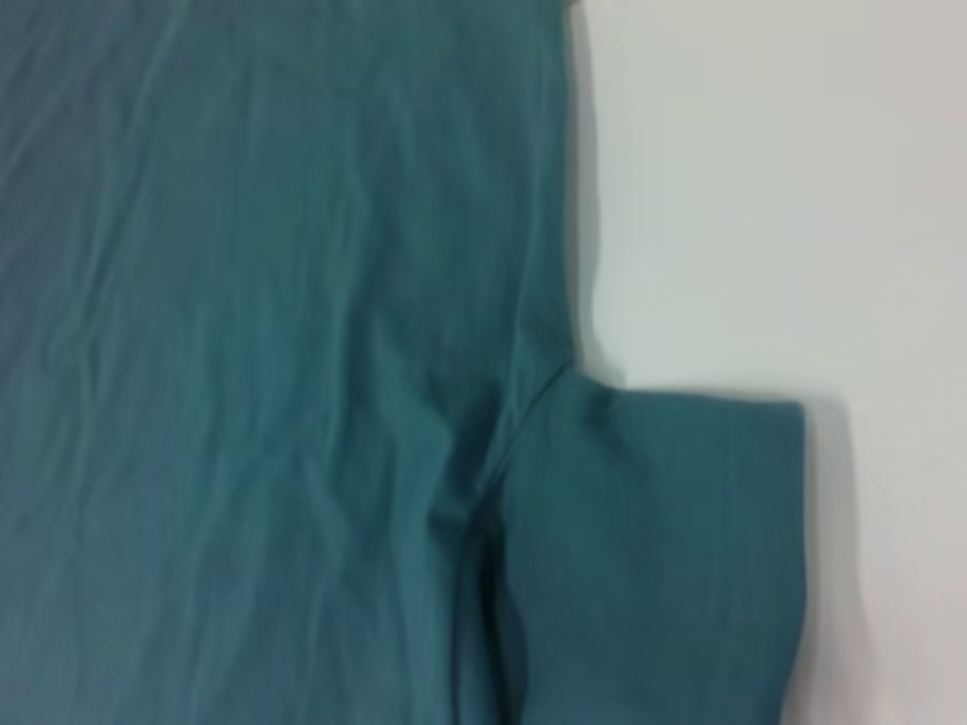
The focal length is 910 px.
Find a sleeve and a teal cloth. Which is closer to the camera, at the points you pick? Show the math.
Sleeve: pixel (653, 604), depth ≈ 25.5 cm
Teal cloth: pixel (321, 482), depth ≈ 32.7 cm
Comparison: 25.5 < 32.7
Answer: sleeve
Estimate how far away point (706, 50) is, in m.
0.31
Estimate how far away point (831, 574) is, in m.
0.24
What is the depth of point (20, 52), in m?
0.57
